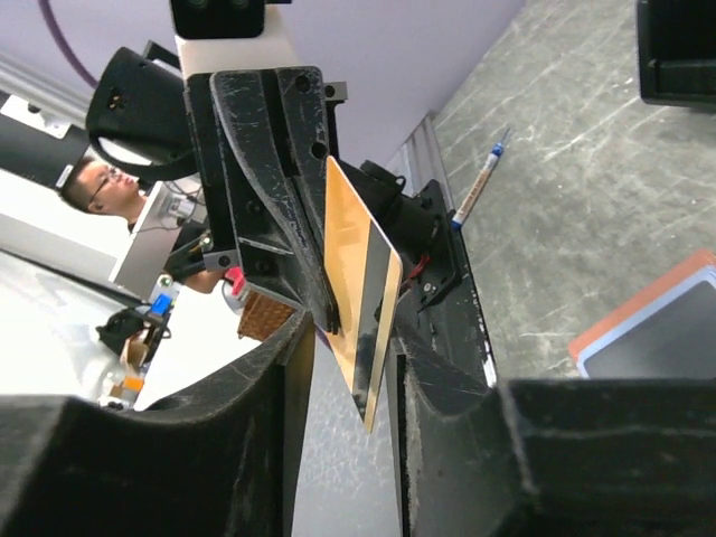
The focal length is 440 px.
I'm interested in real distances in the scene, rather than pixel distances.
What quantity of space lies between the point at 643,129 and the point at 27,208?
323.5 cm

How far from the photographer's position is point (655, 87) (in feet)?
0.97

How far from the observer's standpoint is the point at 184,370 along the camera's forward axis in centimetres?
256.8

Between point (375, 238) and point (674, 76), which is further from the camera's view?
point (674, 76)

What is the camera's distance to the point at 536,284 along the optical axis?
367 millimetres

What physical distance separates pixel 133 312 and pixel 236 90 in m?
3.02

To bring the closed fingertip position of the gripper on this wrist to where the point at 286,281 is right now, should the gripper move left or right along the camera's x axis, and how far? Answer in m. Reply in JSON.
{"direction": "left", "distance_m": 0.034}

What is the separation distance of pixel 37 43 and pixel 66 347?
2.46 meters

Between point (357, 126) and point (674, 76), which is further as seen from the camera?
point (357, 126)

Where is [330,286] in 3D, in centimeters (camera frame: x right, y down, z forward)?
(-1.3, 0.8, 16.4)

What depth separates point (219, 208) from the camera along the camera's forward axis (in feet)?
0.72

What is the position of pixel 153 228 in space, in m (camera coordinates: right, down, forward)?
(-0.486, -0.084, 1.000)

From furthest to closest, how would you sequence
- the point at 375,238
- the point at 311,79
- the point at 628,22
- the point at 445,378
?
the point at 628,22
the point at 311,79
the point at 375,238
the point at 445,378

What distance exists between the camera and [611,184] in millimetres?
341

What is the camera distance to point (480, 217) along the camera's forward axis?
48.1 centimetres

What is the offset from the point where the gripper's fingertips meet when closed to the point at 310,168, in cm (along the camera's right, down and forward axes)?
(-2.1, -5.9, 4.2)

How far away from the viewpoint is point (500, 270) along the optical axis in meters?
0.41

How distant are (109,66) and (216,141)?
0.10 m

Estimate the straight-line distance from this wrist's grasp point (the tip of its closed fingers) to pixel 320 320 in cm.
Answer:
2.3

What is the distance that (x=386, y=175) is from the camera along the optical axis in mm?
489

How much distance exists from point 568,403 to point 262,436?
0.07 metres

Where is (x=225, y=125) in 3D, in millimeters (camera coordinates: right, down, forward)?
(-61, -61, 191)

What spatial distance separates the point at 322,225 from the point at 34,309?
3.19m

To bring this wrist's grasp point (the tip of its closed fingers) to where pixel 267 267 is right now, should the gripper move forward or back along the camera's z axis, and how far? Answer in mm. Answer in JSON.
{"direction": "forward", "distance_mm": 68}

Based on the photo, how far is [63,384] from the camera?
8.178ft

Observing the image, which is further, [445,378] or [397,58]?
[397,58]

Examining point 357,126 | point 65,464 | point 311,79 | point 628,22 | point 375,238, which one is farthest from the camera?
point 357,126
